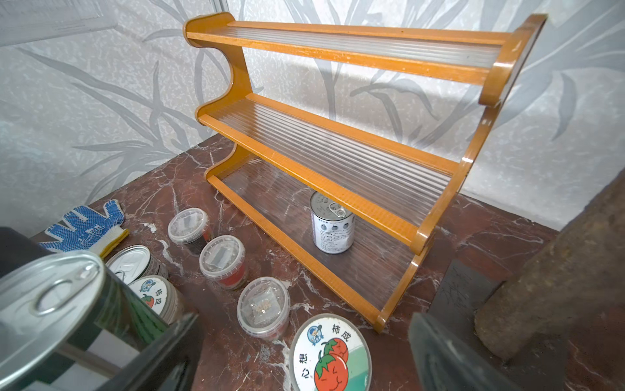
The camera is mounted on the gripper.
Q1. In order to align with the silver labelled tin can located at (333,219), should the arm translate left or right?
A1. Right.

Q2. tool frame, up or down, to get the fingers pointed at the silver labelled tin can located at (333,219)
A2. Down.

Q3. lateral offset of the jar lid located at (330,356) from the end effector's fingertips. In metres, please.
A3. Right by 0.025 m.

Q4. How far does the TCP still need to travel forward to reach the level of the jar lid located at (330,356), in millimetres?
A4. 72 mm.

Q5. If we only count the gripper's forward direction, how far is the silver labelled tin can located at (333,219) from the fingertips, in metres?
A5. 0.219 m.

